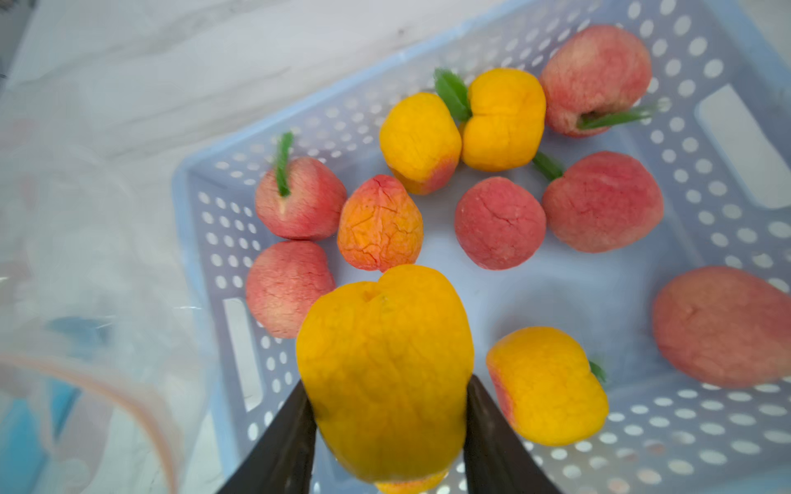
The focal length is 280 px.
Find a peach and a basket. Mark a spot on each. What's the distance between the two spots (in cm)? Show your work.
Peach: pixel (501, 220), depth ~ 16.6 cm
Basket: pixel (688, 436), depth ~ 14.3 cm
Difference in the image plane ~ 13.7 cm
Depth difference = 16.6 - 14.3 = 2.3 cm
Straight-line distance = sqrt(difference in the image plane**2 + depth difference**2) = sqrt(13.7**2 + 2.3**2) = 13.9 cm
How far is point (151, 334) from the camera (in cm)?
25.9
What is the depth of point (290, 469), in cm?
7.2
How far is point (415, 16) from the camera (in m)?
0.26
